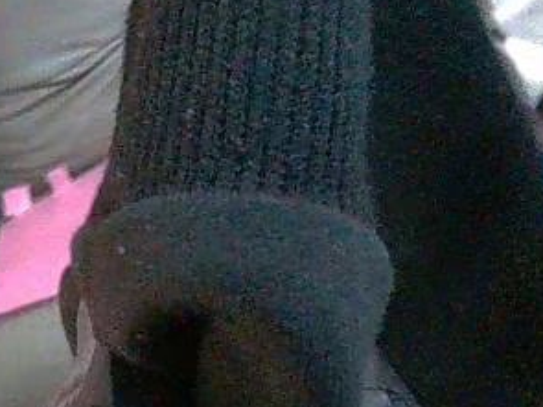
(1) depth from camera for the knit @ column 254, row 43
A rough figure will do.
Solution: 65 millimeters
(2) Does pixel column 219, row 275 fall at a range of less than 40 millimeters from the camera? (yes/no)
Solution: no
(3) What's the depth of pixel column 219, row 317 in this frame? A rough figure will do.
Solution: 58 millimeters
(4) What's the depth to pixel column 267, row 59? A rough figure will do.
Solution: 64 millimeters
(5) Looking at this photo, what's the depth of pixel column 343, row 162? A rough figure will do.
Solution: 64 millimeters
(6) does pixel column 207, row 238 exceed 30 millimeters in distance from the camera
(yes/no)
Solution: yes
